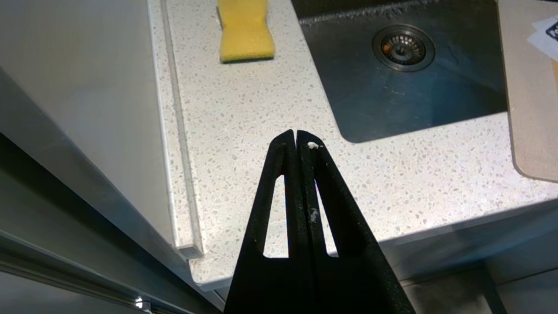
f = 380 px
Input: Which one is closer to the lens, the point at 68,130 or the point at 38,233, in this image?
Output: It's the point at 68,130.
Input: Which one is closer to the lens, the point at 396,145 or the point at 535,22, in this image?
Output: It's the point at 396,145.
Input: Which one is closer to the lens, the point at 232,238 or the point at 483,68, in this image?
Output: It's the point at 232,238.
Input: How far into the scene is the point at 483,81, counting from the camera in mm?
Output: 695 millimetres.
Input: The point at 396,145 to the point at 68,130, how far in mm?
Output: I'd say 308 millimetres.
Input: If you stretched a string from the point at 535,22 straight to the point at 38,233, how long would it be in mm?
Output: approx 536 millimetres
